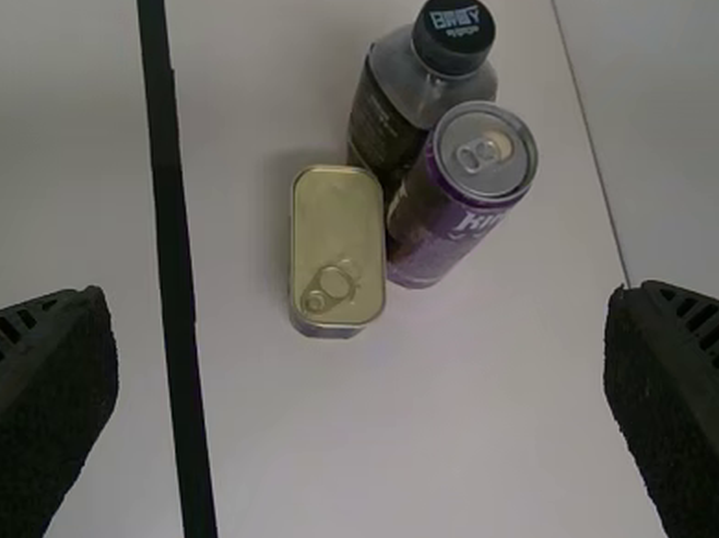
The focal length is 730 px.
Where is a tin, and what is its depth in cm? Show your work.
Position in the image: (336, 234)
Edge pixels: (336, 166), (336, 328)
Span in pixels = 328 - 166 = 162 px
Actual span ≈ 10.0 cm
Depth = focal length · actual span / span in pixels = 730 · 10.0 / 162 = 45.1 cm
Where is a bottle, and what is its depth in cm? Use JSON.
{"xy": [423, 87], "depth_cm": 38.0}
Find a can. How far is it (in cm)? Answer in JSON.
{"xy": [459, 198], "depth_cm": 35.0}
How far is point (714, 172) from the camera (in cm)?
44.0
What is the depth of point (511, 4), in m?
0.583
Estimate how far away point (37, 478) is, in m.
0.088
